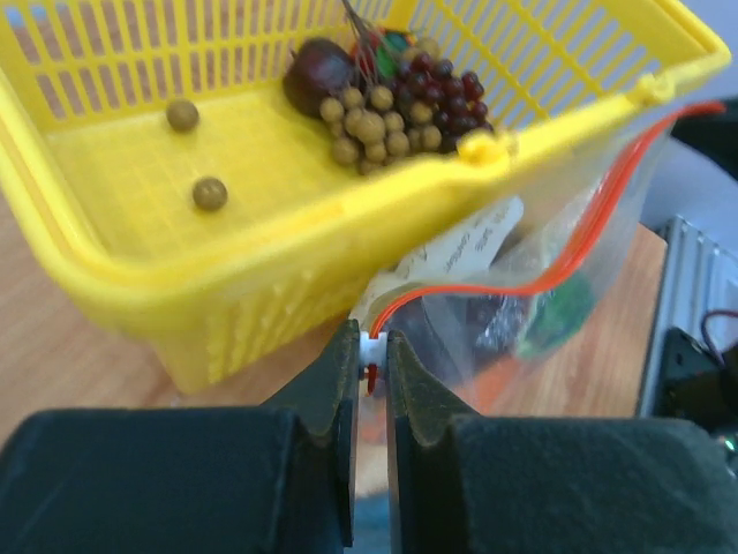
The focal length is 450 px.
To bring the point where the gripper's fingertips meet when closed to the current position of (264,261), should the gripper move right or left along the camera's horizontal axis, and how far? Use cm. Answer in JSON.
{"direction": "left", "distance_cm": 2.9}

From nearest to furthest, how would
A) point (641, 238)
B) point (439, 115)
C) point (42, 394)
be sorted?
point (42, 394) → point (439, 115) → point (641, 238)

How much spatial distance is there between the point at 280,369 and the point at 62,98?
0.271 meters

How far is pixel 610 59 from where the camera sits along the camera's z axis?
0.385m

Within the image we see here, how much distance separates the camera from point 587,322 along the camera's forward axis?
1.593 feet

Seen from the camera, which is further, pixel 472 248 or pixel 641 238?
pixel 641 238

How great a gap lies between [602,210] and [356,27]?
0.346 m

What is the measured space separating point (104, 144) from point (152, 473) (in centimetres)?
42.8

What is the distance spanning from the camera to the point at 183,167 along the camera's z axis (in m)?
0.396

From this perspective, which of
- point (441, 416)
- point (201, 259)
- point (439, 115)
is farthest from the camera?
point (439, 115)

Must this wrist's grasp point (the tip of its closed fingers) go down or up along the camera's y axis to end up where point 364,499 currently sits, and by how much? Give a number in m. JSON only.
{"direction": "down", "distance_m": 0.136}

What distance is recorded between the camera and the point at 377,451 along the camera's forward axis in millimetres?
334

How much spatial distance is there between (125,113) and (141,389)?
24.2cm

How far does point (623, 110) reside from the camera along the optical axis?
0.772 ft

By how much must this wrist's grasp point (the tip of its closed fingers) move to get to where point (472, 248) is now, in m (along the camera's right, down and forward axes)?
(0.044, -0.033, 0.054)

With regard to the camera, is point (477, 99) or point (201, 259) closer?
point (201, 259)

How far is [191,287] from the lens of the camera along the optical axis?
108mm

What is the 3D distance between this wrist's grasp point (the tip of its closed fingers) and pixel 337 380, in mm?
53

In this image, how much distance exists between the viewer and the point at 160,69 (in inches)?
14.83

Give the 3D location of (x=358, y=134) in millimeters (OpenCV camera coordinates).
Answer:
(-17, -139, 426)

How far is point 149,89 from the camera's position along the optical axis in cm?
38.6

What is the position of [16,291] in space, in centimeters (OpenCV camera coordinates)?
(-25.2, 0.7, 31.2)

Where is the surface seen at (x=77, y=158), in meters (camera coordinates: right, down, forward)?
(-0.245, -0.100, 0.365)

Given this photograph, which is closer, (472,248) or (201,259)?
(201,259)

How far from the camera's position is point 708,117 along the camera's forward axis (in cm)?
21.4

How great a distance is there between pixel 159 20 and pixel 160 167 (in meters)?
0.114

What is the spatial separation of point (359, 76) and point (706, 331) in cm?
50.5
